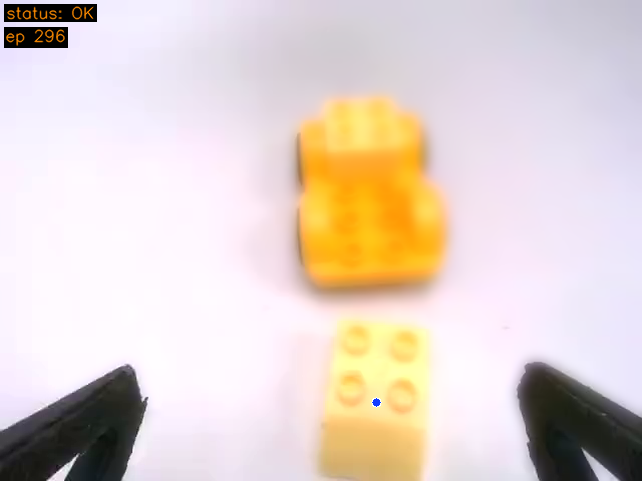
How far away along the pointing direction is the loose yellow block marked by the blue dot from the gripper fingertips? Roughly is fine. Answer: 2cm.
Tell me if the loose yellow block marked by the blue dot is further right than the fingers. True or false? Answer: True.
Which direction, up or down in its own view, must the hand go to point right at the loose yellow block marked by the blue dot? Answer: Down.
